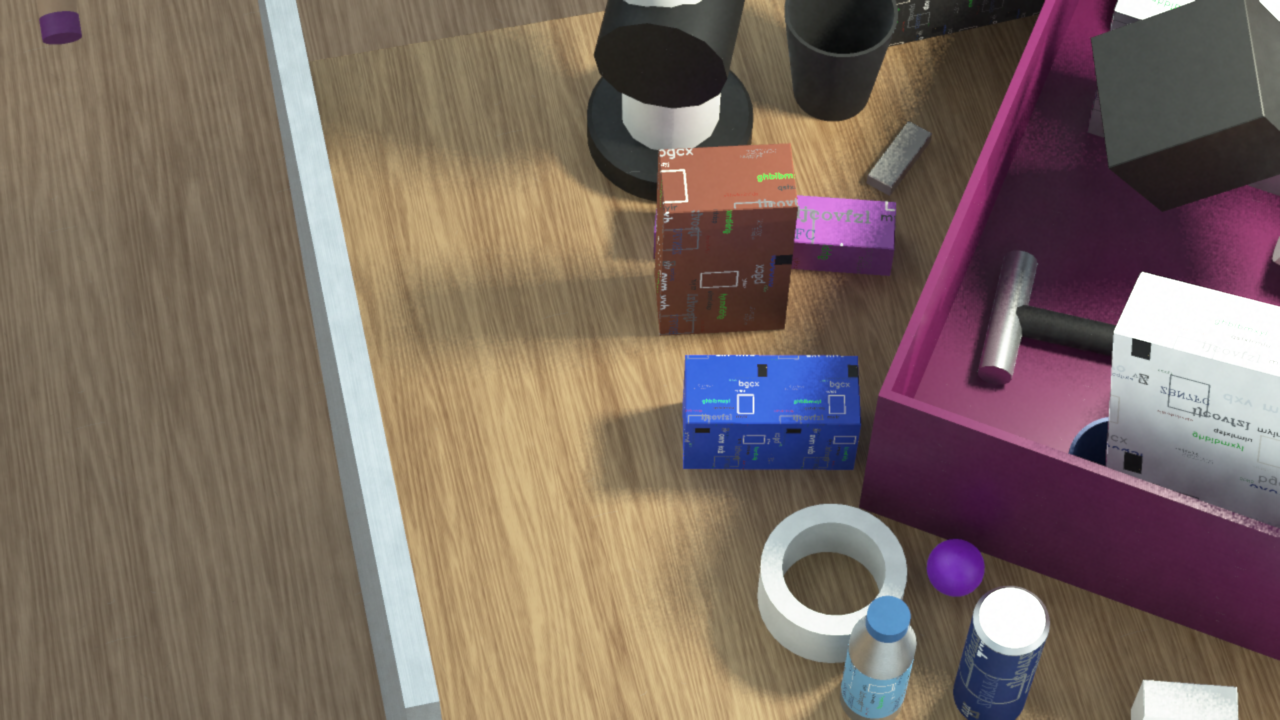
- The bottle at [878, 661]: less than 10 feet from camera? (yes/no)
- Yes.
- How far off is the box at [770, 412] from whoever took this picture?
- Estimated at 6.7 feet.
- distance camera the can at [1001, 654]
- The can at [1001, 654] sits about 6.2 feet away.
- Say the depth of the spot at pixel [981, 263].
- 7.2 feet.
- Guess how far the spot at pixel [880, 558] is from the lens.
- That's 6.6 feet.
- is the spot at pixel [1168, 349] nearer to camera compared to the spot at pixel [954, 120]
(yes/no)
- Yes.
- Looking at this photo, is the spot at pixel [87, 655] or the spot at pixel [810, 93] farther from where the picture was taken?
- I'd go with the spot at pixel [87, 655].
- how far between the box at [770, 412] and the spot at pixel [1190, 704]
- It comes to 1.2 feet.
